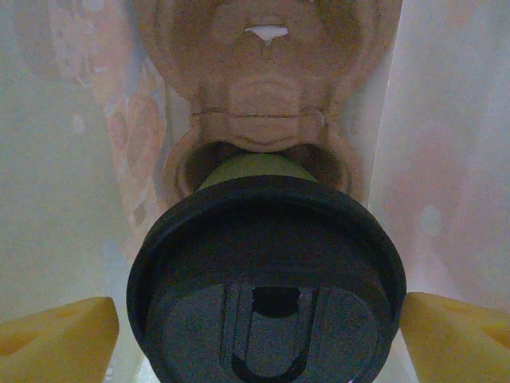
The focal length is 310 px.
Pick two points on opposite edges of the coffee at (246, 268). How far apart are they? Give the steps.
True size ≈ 8.6 cm
Endpoints: (131, 268), (402, 268)
Size in the image = 402 − 131 = 271 px
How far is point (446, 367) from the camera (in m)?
0.07
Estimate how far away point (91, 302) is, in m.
0.09
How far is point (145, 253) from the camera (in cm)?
9.5
